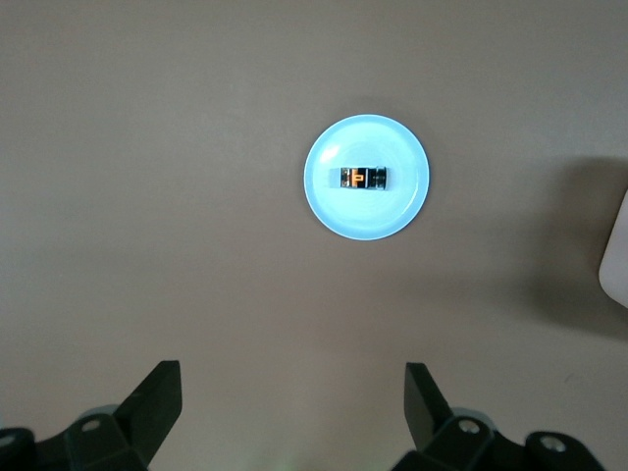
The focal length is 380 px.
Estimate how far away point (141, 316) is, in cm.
67.6
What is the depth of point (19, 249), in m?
0.686
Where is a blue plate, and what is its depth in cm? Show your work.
Pixel: (363, 139)
Opposite edges: (304, 177), (428, 177)
Apparent size = 428 - 304 = 124 px
Real size ≈ 18.3 cm
Depth = focal length × real size / apparent size = 380 × 18.3 / 124 = 56.1 cm
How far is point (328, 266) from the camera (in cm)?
61.5
